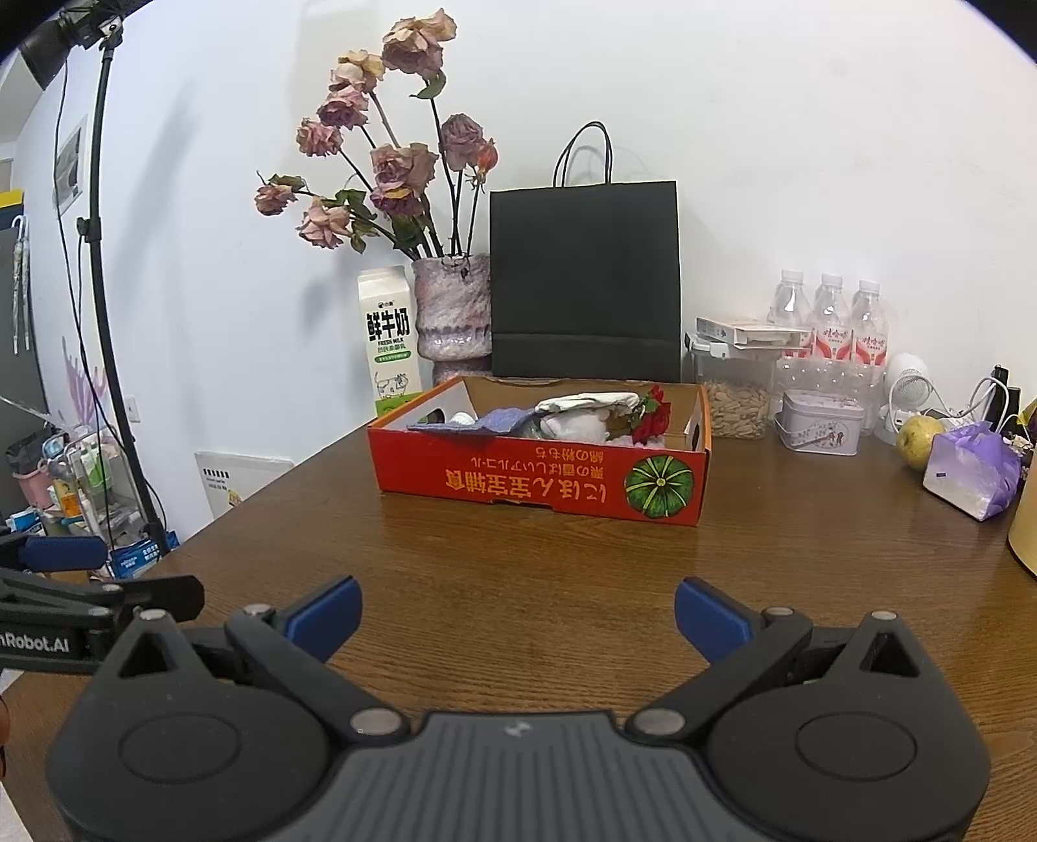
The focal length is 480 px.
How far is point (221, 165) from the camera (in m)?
0.754
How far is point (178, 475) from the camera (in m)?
1.198
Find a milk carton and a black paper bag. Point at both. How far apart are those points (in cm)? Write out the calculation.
Milk carton: at (387, 302), depth ≈ 60.4 cm
Black paper bag: at (584, 264), depth ≈ 55.1 cm
Offset across the image ≈ 25.9 cm
Depth offset = 60.4 − 55.1 = 5.3 cm
Total distance = √(offset across the image² + depth offset²) = √(25.9² + 5.3²) = 26.4 cm
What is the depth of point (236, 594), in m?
0.328
